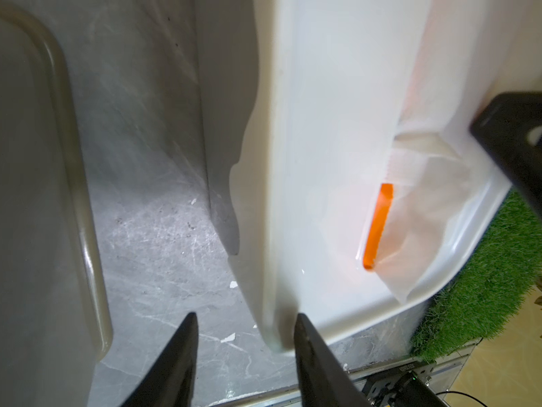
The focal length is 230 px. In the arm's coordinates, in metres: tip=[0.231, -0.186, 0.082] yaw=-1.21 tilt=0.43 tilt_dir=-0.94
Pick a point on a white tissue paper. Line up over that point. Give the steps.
White tissue paper: pixel (429, 177)
Spot straight below the gripper: (197, 237)
Offset right in the picture ~ 0.071 m
Offset up in the picture ~ 0.057 m
Picture right, in the arm's axes = (cos(yaw), sin(yaw)) = (cos(-1.21), sin(-1.21)) = (0.353, -0.936)
Picture up, in the arm's axes = (-sin(yaw), cos(yaw)) = (0.936, 0.353)
Move = offset right * picture right + offset up * picture up = 0.071 * (0.353, -0.936) + 0.057 * (0.936, 0.353) = (0.078, -0.046) m
Goal = tip + move = (0.231, -0.186) + (0.078, -0.046) = (0.309, -0.232) m
Distance to move = sqrt(0.078**2 + (-0.046)**2) = 0.091 m
Lined up already (within 0.02 m)? 0.091 >= 0.02, so no
